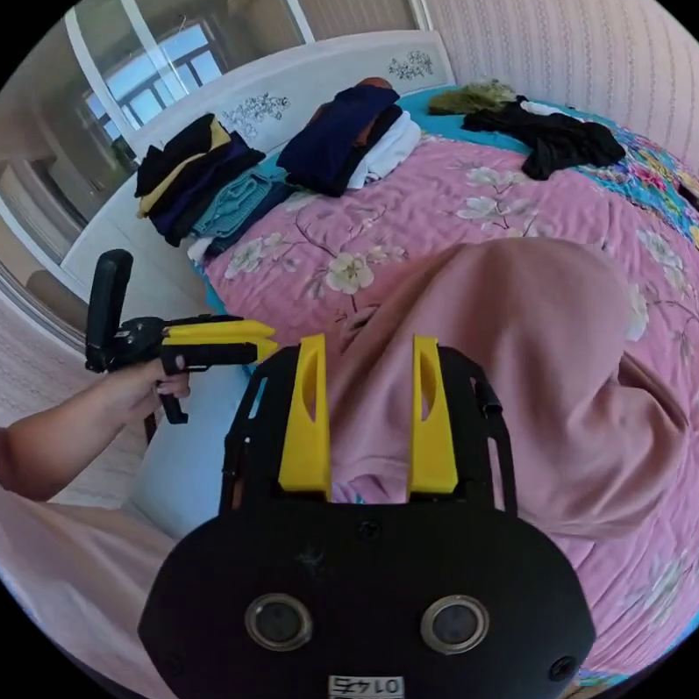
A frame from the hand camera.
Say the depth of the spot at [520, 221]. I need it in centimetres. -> 30.5 cm
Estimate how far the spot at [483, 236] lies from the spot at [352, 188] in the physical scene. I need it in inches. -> 11.9 in
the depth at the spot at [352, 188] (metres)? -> 0.461 m
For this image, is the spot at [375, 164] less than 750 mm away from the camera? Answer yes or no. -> Yes
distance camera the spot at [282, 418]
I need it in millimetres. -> 78 mm
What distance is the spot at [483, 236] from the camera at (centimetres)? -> 31.7 cm
